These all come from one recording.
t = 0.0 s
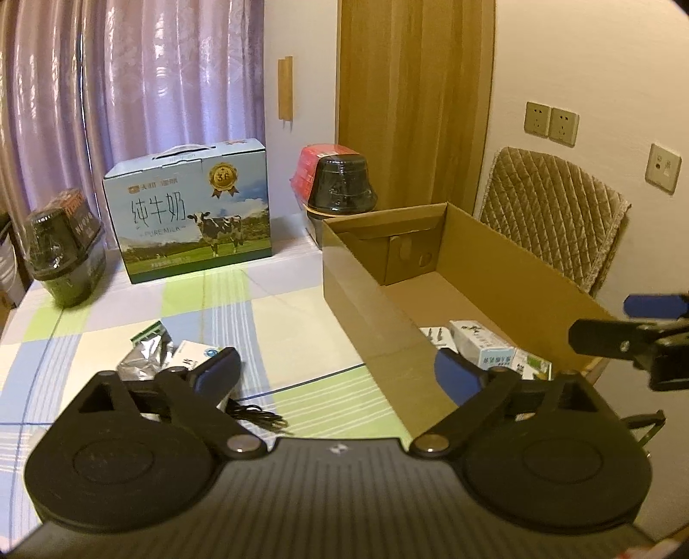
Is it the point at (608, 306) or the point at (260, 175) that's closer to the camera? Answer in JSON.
{"result": "point at (260, 175)"}
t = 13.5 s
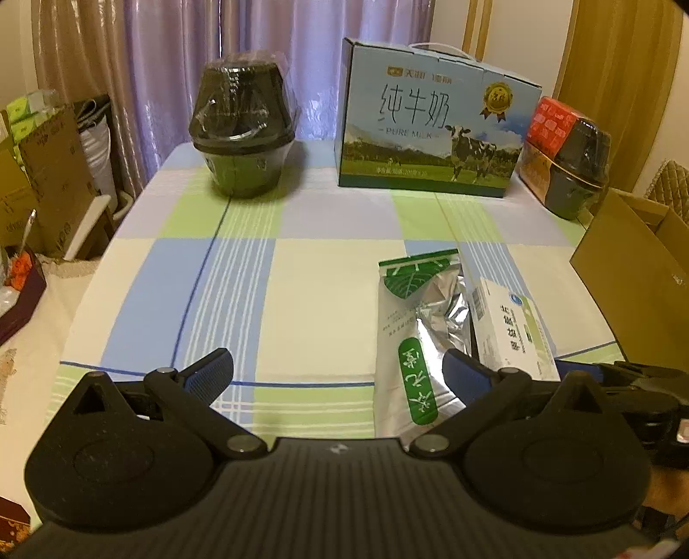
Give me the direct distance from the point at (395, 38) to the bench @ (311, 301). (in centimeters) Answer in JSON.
{"result_cm": 123.6}
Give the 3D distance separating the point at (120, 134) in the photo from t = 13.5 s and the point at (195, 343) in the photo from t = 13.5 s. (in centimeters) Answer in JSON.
{"result_cm": 133.4}
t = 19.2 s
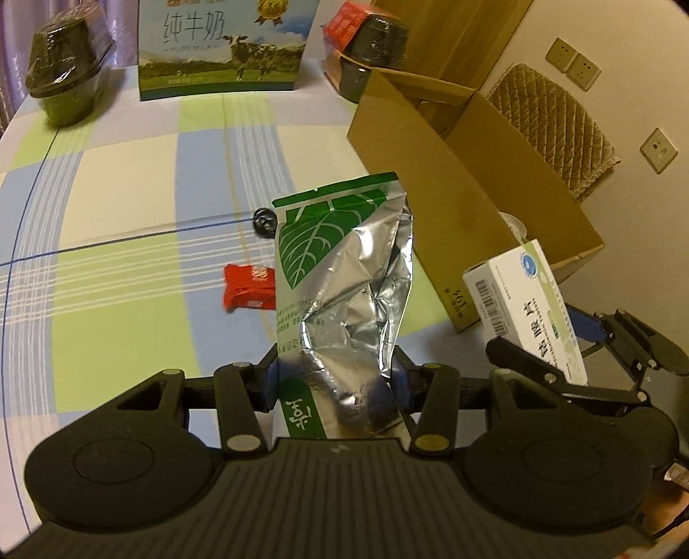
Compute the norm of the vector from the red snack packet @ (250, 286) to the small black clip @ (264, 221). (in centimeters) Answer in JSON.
{"result_cm": 8.6}
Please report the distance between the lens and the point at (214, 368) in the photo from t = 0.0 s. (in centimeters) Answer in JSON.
{"result_cm": 11.0}
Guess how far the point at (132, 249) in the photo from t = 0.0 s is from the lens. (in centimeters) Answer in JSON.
{"result_cm": 46.8}
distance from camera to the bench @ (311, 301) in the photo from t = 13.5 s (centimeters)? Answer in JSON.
{"result_cm": 29.9}
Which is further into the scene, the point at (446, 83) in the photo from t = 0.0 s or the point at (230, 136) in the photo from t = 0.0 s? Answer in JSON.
{"result": "point at (230, 136) in the photo from t = 0.0 s"}
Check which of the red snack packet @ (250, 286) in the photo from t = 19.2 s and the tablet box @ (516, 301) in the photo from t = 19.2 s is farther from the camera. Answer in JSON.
{"result": "red snack packet"}
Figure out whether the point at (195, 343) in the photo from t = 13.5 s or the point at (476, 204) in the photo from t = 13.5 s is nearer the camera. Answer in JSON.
{"result": "point at (195, 343) in the photo from t = 13.5 s"}
